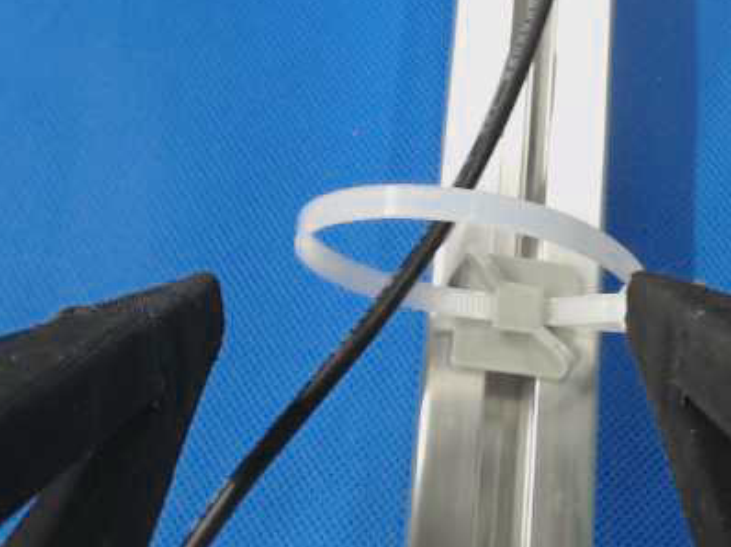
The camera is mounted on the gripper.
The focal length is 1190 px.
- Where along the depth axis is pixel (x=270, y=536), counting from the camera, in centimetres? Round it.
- 22 cm.
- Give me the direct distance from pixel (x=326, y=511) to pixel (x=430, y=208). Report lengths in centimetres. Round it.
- 9 cm.
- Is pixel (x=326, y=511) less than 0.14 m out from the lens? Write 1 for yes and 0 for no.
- 0
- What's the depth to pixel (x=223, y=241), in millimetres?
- 237 mm.
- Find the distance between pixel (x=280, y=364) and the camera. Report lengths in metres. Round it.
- 0.23 m.
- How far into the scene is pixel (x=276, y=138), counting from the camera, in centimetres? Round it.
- 25 cm.
